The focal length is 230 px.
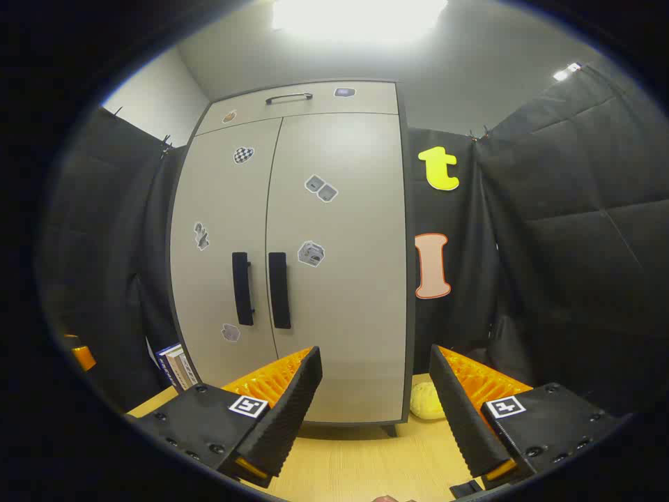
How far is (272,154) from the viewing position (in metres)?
0.40

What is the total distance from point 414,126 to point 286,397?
132.2cm

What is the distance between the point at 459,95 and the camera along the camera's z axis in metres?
0.94

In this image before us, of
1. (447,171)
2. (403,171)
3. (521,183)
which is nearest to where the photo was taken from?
(403,171)

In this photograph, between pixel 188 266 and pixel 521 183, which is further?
pixel 521 183

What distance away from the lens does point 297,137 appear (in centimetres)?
39.3

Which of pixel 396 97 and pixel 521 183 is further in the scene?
pixel 521 183

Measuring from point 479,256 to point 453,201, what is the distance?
318 millimetres

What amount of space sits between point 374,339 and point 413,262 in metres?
0.17

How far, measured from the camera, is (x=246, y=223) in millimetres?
393

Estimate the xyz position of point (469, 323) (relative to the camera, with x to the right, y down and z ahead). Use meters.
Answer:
(0.597, 0.376, 0.824)

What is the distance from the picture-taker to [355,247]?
1.227 ft

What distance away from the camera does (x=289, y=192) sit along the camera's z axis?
0.39m

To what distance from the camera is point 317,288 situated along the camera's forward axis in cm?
37.8

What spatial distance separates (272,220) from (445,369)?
0.36 m

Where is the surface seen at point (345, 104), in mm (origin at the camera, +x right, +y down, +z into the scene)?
(6, -360, 389)

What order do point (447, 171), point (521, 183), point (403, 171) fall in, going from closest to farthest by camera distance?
point (403, 171) < point (521, 183) < point (447, 171)

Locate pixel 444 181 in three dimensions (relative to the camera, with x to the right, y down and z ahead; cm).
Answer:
(50.6, -38.3, 91.9)

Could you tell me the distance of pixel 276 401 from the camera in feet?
0.26

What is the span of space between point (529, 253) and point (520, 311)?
27.8 centimetres

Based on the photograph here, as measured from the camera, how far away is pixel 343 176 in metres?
0.38

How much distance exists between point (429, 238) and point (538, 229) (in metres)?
0.46

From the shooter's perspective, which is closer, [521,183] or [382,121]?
[382,121]
